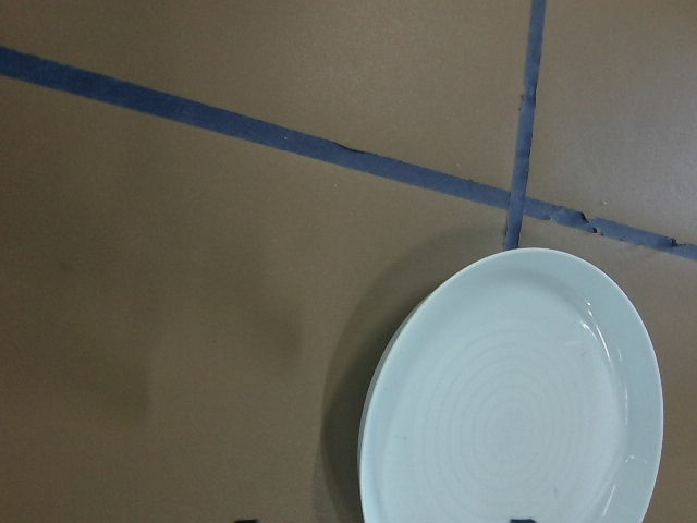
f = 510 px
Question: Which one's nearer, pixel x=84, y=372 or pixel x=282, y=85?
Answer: Pixel x=84, y=372

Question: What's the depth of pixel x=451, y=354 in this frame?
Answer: 24.1 cm

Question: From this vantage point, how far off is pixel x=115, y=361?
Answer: 18.6 cm

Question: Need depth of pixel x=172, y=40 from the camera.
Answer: 19.5 cm

